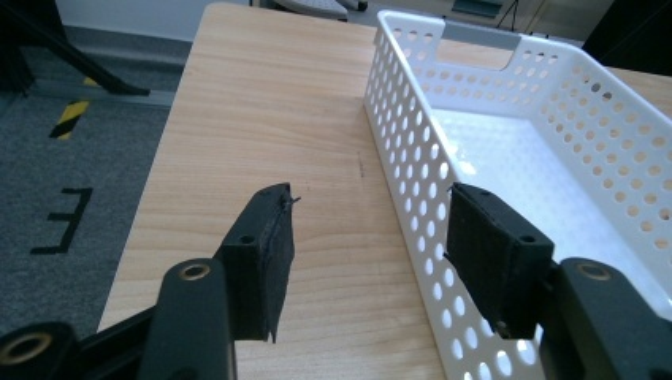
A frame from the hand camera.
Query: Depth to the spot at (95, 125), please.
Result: 1053 mm
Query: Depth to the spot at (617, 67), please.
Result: 1268 mm
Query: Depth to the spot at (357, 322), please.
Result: 190 mm
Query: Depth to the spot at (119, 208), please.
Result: 885 mm
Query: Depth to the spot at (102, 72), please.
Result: 1093 mm
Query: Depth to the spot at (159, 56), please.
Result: 1287 mm
